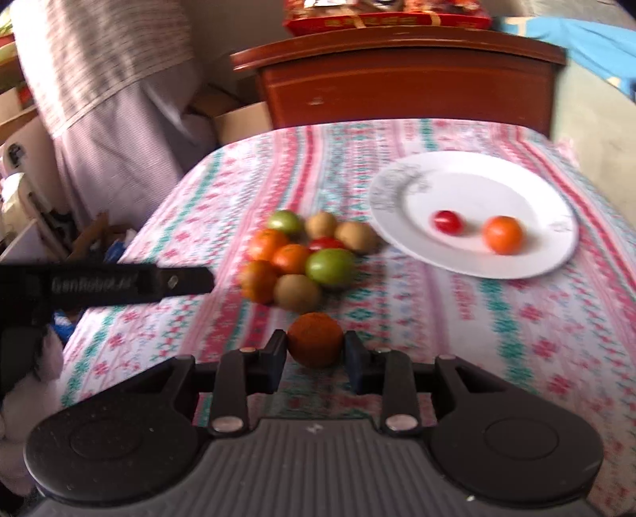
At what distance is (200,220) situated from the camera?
322mm

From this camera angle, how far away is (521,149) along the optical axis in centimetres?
31.2

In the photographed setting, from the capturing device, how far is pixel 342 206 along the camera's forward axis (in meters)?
0.28

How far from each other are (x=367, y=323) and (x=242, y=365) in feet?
0.37

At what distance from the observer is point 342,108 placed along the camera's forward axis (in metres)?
0.37

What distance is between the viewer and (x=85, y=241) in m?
0.43

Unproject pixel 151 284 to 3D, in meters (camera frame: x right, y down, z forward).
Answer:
(-0.071, 0.007, 0.114)

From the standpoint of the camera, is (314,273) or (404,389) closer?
(404,389)

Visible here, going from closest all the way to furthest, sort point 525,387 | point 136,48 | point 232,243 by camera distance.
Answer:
point 525,387
point 232,243
point 136,48

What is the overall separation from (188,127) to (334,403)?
1.755ft

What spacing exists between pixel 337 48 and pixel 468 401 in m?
0.39

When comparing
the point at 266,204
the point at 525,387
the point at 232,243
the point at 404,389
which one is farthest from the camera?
the point at 266,204

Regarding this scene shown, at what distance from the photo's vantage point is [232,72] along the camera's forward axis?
0.67 m

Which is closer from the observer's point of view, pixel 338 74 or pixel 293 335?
pixel 293 335

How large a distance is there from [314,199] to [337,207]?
3.1 cm

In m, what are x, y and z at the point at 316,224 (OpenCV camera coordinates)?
(0.001, -0.036, 0.237)

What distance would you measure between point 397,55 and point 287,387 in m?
0.39

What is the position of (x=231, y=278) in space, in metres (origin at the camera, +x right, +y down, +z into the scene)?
(-0.070, 0.008, 0.239)

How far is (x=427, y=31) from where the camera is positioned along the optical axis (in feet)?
0.86

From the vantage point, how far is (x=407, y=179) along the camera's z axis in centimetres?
28.5

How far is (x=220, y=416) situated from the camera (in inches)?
2.32

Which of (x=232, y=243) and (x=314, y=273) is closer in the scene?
(x=314, y=273)

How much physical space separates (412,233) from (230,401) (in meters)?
0.19
